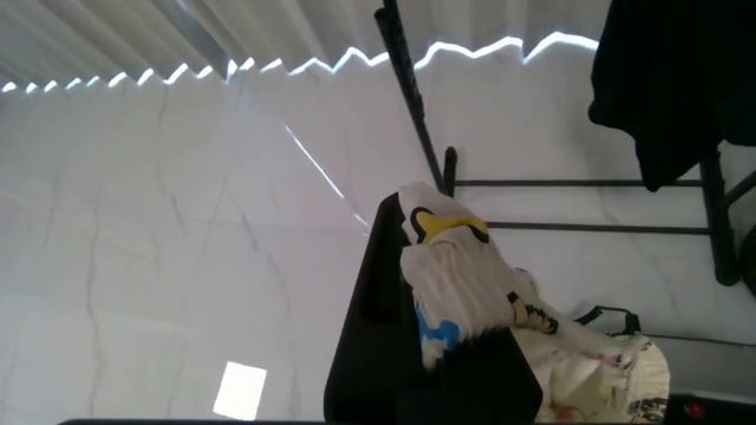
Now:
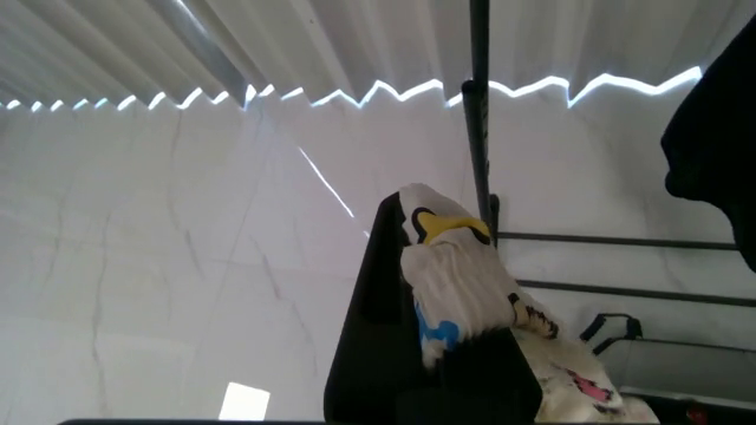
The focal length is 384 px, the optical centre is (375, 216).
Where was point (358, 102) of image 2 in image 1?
[332, 68]
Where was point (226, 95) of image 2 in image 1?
[209, 69]
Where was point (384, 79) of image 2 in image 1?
[356, 46]
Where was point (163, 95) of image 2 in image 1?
[151, 71]
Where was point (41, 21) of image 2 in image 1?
[30, 1]
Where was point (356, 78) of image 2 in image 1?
[329, 46]
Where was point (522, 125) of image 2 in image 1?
[480, 84]
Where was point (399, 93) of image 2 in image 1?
[370, 59]
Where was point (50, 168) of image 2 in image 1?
[46, 145]
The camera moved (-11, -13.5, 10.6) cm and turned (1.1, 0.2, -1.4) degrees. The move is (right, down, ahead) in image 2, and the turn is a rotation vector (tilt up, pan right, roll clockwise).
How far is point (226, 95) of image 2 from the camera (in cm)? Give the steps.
Match in image 1: (209, 69)
Lens distortion: small
Corrected for the turn = (209, 69) rotated by (-1.1, -0.2, 1.4) degrees = (212, 73)
Disparity in y = 73 - 95 = -22 px
Pixels from centre = 73 - 216 = -143 px
Depth = (focal length * move down - pixels from centre * move ahead) / disparity = (384 * (-13.5) - (-143) * 10.6) / (-22) = (-5184 - (-1515.8)) / (-22) = -3668.2 / (-22) = 166.7 cm
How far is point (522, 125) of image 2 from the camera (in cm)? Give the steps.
Match in image 1: (480, 84)
Lens distortion: small
Corrected for the turn = (480, 84) rotated by (-1.1, -0.2, 1.4) degrees = (481, 95)
Disparity in x = 481 - 522 = -41 px
Pixels from centre = 481 - 375 = 106 px
Depth = (focal length * move right - pixels from centre * move ahead) / disparity = (384 * (-11) - 106 * 10.6) / (-41) = (-4224 - 1123.6) / (-41) = -5347.6 / (-41) = 130.4 cm
